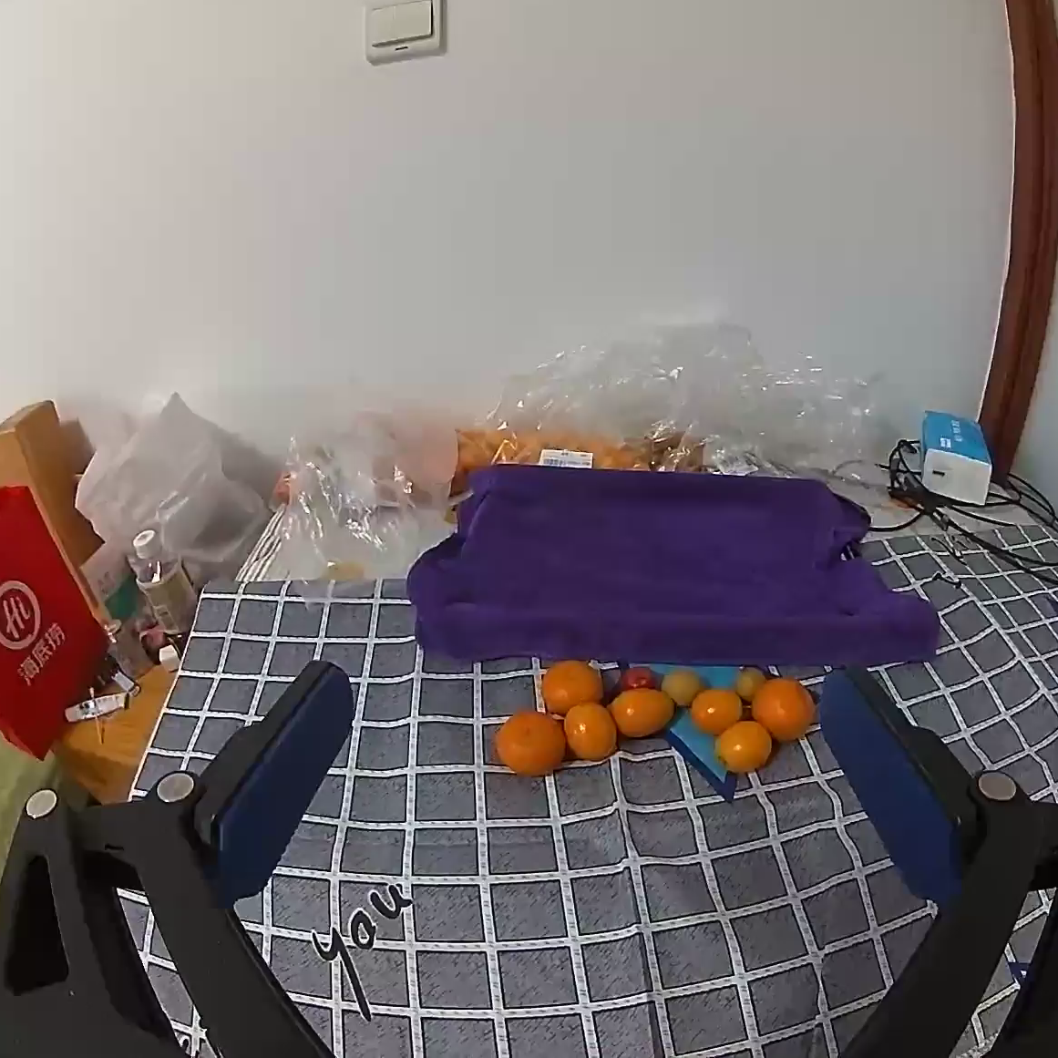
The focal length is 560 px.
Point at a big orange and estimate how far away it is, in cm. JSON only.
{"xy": [569, 685], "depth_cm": 33.9}
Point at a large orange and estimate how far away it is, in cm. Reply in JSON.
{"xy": [781, 706], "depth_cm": 31.4}
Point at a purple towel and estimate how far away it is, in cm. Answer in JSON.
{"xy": [630, 566], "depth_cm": 47.0}
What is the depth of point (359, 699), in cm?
35.0
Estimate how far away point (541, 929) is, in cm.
22.4
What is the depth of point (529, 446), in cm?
59.1
